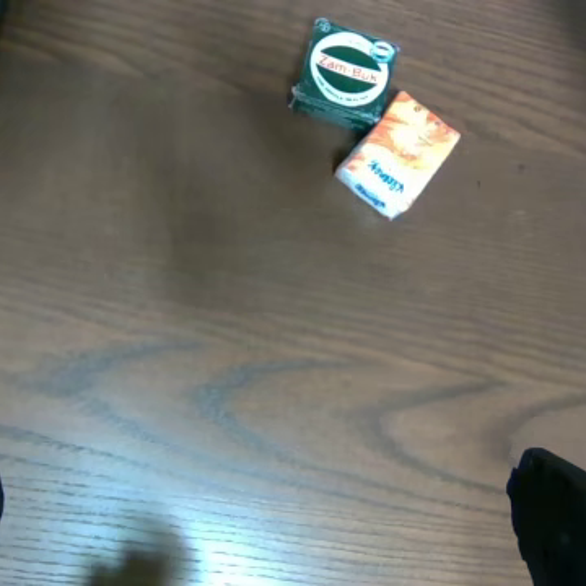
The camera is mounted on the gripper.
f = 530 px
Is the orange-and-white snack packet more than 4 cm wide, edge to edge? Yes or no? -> Yes.
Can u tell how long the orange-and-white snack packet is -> 7.5 cm.
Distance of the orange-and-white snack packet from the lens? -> 35.4 cm.
